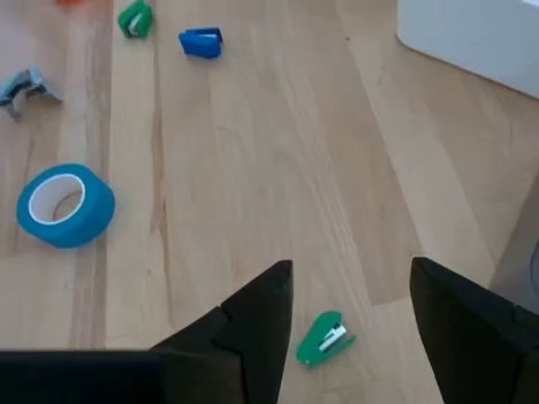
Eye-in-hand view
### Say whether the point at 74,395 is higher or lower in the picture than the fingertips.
Lower

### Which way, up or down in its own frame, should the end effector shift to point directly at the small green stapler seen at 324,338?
Down

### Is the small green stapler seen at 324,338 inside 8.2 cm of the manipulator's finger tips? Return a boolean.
False

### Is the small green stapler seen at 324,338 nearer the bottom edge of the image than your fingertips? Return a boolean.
True

